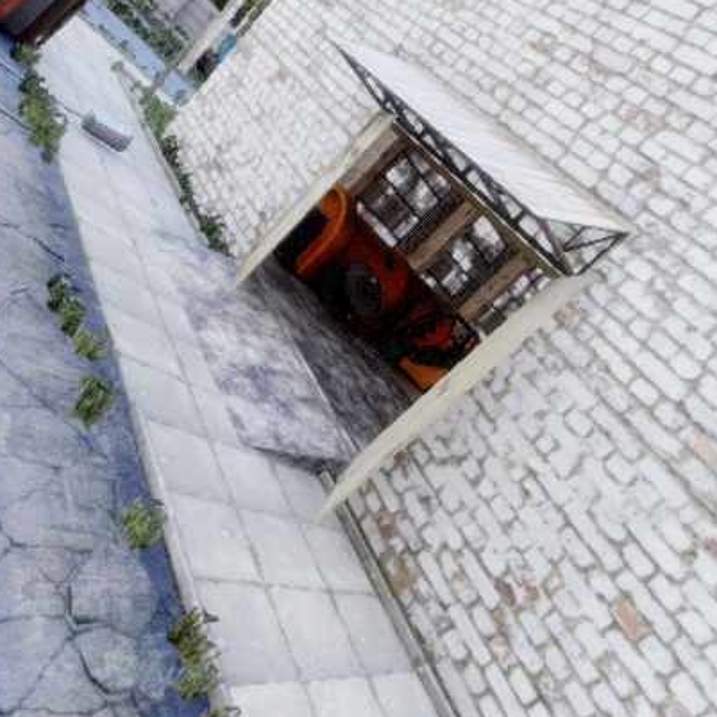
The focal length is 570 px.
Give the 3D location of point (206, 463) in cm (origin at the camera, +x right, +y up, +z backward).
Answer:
(-164, -119, -635)

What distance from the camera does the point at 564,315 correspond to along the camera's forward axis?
24.6ft

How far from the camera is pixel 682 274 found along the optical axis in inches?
267

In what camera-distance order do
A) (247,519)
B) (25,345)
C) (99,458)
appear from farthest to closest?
(247,519) → (25,345) → (99,458)

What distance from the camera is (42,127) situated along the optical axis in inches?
389

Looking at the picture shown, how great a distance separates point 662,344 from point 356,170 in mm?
13923

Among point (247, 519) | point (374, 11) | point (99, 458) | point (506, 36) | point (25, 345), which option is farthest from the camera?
point (374, 11)

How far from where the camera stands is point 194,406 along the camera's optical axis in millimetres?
7112

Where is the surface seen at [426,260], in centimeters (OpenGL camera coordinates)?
(264, 358, -2196)

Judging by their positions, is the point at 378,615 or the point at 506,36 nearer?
the point at 378,615

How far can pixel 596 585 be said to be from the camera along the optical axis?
5.93 meters

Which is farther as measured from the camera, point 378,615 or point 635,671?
point 378,615

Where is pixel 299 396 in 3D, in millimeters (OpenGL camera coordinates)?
(-904, -643, -9191)

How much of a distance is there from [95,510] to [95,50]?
60.6ft

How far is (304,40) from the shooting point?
14.1 m

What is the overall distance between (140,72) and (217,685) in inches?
919

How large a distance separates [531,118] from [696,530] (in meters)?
6.60

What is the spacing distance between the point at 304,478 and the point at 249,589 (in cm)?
268

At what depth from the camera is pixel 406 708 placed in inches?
220

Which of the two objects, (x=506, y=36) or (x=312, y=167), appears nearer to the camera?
(x=506, y=36)

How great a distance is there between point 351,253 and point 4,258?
32.6 feet

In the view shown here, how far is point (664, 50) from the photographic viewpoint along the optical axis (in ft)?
27.0

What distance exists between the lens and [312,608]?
572cm
